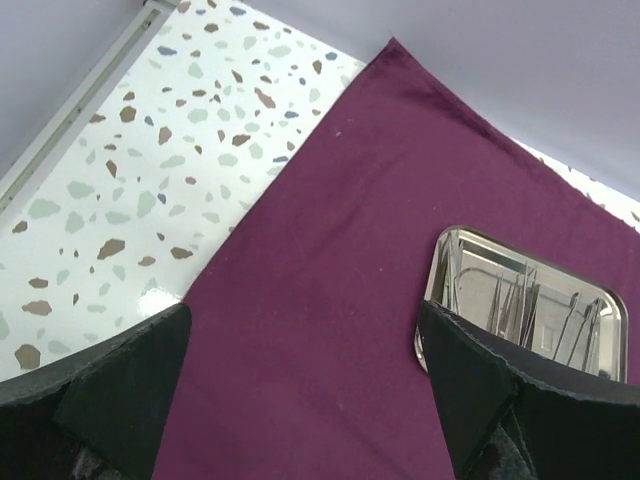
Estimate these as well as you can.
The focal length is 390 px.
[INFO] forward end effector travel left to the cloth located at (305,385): 5.4 centimetres.
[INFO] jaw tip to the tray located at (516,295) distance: 35.0 centimetres.
